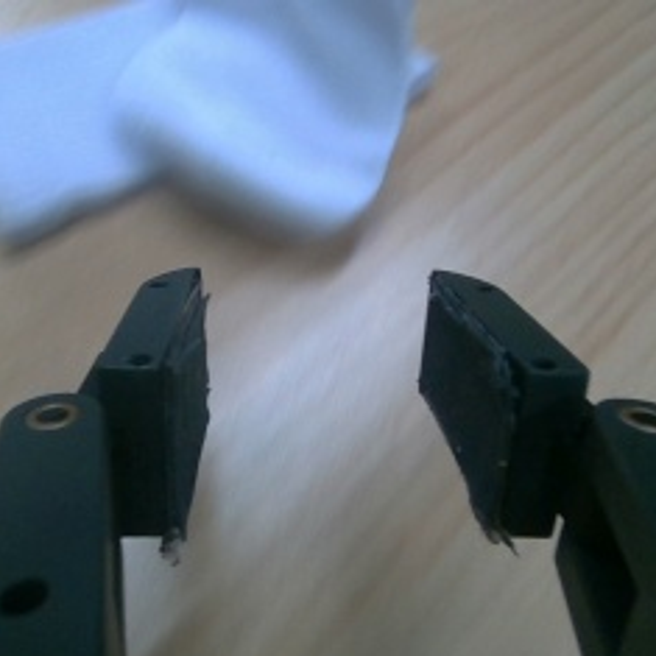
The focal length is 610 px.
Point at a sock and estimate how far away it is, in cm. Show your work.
Pixel: (261, 96)
Edges: (121, 118), (403, 118)
Apparent span = 403 - 121 = 282 px
Physical span ≈ 7.9 cm
Depth = focal length · physical span / apparent span = 610 · 7.9 / 282 = 17.1 cm
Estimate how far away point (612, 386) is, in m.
0.147
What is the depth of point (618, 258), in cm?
16.5
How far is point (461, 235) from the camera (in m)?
0.164
